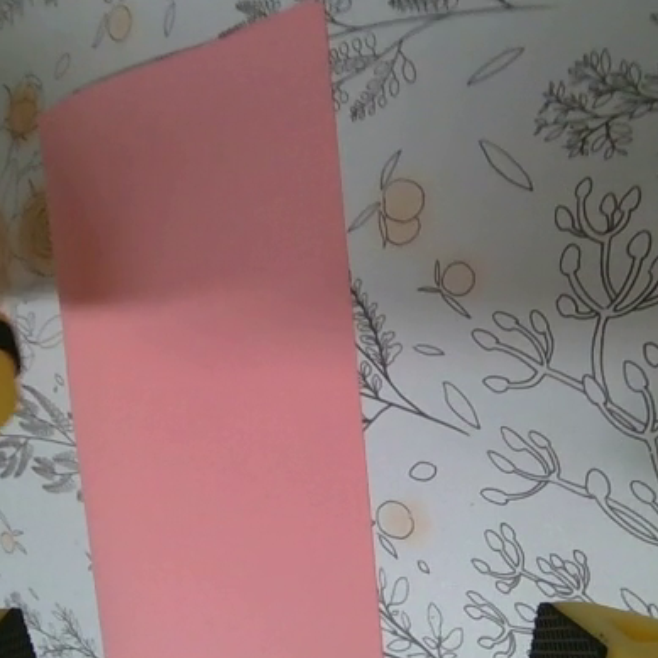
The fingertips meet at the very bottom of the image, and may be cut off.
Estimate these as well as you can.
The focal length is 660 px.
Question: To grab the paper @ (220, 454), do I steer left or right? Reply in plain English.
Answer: The answer is left.

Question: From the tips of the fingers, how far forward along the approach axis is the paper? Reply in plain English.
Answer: It's 0.083 m.

